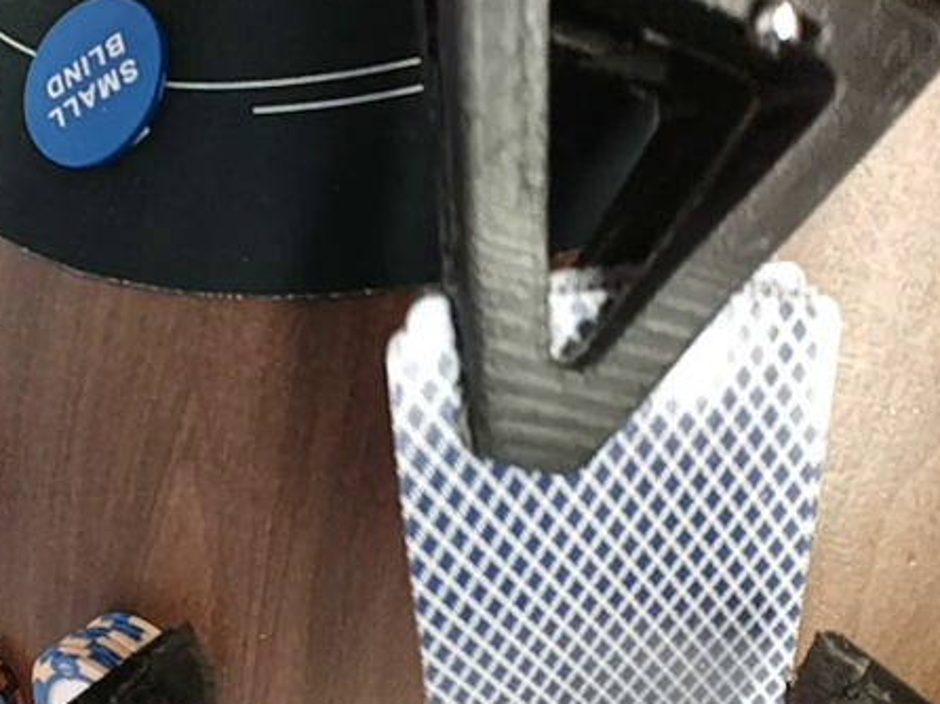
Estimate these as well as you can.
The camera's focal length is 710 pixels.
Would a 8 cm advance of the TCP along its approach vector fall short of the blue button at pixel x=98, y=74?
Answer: Yes.
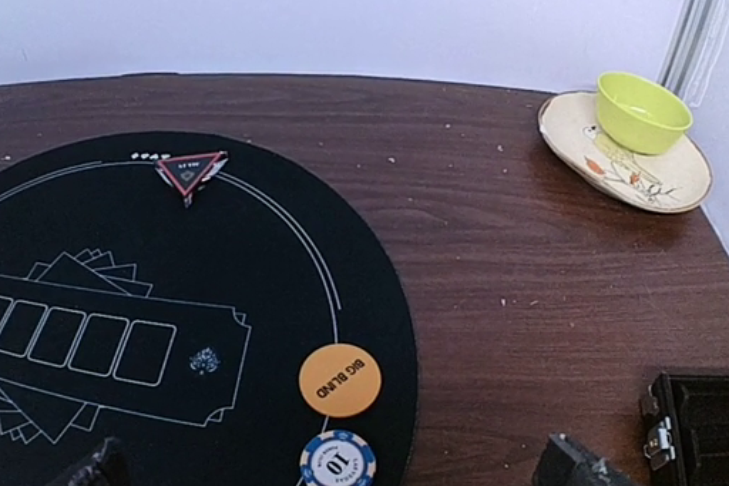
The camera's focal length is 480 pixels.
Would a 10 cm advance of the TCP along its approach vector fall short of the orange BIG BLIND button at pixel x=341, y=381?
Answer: Yes.
